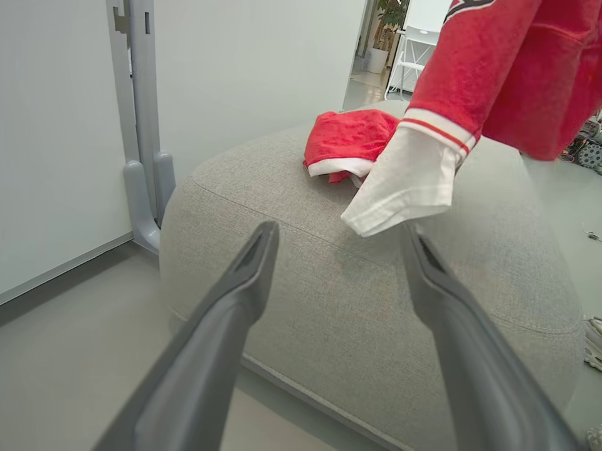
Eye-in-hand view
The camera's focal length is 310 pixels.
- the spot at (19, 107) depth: 0.437 meters
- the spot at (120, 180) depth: 0.623 meters
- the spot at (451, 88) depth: 0.224 meters
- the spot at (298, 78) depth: 1.013 meters
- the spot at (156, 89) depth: 0.611 meters
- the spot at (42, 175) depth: 0.501 meters
